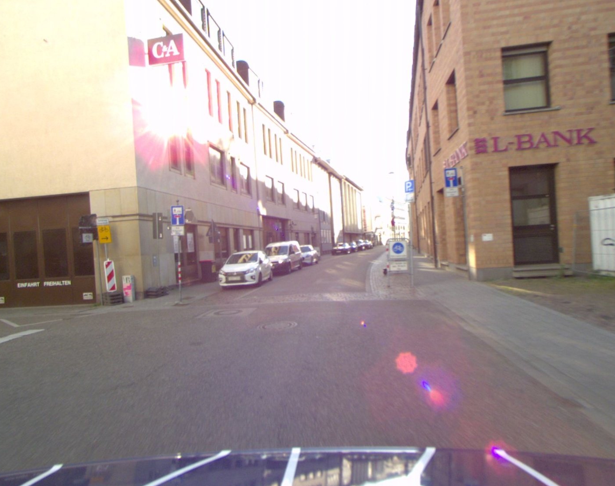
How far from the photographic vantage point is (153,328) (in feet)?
28.4

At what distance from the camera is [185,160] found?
17578 mm

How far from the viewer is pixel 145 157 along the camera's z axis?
1446cm

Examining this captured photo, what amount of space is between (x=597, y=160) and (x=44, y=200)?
1862cm

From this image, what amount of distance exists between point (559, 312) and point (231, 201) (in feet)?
59.8

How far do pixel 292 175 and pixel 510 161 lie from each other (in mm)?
27568

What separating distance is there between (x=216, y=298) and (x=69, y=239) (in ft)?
19.5

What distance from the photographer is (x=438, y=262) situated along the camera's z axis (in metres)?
21.1

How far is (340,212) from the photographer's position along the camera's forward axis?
6183cm

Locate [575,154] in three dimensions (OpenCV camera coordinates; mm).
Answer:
(8077, -2657, 12333)

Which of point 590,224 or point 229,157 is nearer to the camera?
point 590,224

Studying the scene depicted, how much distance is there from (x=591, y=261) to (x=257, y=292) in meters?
10.9

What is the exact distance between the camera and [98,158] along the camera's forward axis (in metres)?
13.9

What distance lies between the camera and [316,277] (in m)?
20.2

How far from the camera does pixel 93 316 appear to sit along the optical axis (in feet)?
38.6

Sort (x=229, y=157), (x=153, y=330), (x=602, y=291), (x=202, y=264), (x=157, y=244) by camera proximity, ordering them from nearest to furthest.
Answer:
(x=153, y=330)
(x=602, y=291)
(x=157, y=244)
(x=202, y=264)
(x=229, y=157)

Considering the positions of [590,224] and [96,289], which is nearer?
[590,224]

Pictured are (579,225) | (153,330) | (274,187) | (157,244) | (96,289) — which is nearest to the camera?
(153,330)

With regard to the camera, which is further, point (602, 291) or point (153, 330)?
point (602, 291)

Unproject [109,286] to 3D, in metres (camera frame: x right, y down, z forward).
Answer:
(-6.81, 1.48, 13.39)

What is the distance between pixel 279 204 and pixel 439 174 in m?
17.6

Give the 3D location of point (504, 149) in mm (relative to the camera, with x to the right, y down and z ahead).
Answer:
(6081, -2896, 12584)

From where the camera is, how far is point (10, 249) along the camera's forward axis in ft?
48.3
